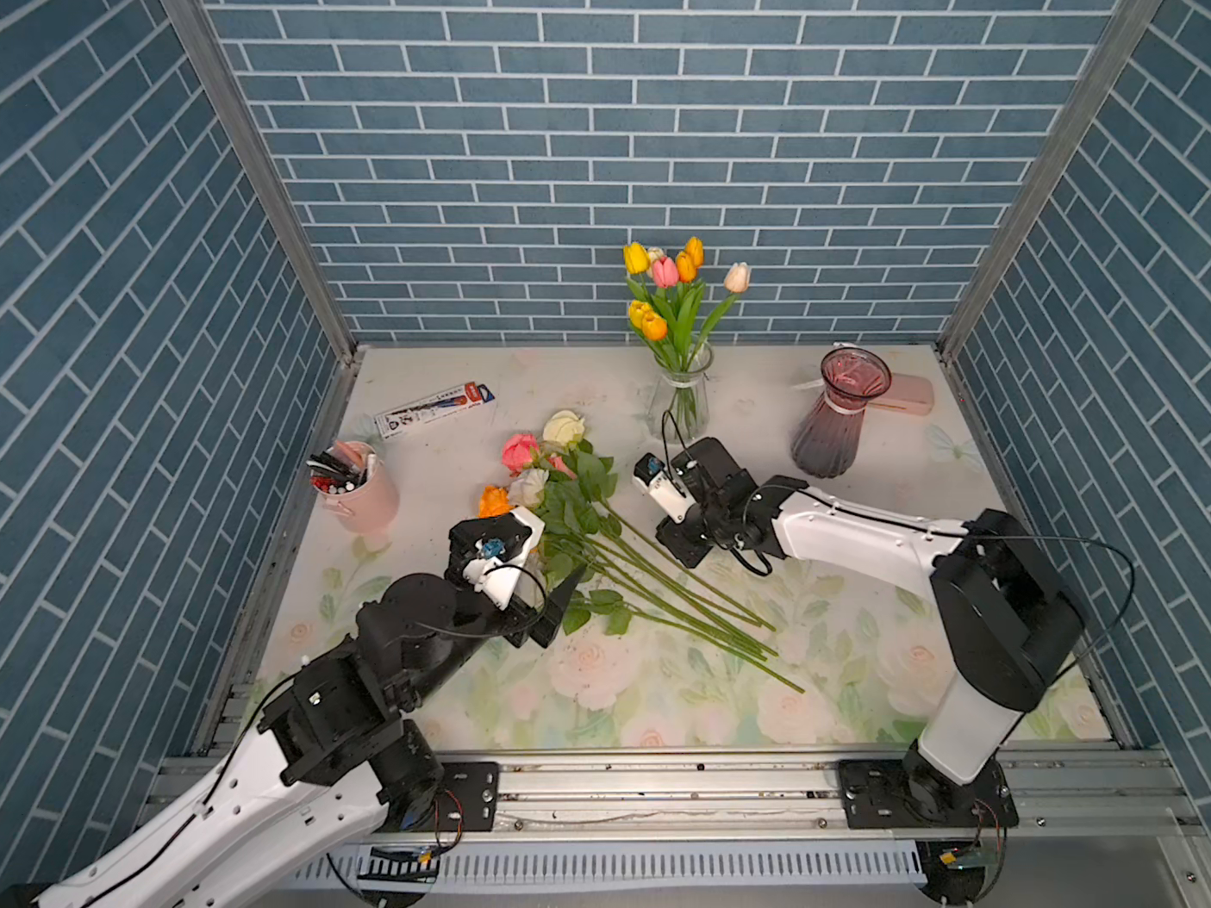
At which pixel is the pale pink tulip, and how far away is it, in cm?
(737, 281), 93.5 cm
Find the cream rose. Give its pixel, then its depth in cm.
(562, 425), 106.0 cm
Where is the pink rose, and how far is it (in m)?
(516, 452), 1.001 m
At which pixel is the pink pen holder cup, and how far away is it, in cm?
(359, 486), 89.5 cm
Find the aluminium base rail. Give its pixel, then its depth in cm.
(579, 831), 73.7 cm
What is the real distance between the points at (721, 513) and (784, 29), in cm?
63.4
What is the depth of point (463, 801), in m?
0.745
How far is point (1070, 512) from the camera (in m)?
0.952
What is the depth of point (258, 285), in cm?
98.8
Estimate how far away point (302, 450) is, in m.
1.125
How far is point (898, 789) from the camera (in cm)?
75.0
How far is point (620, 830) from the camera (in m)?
0.736
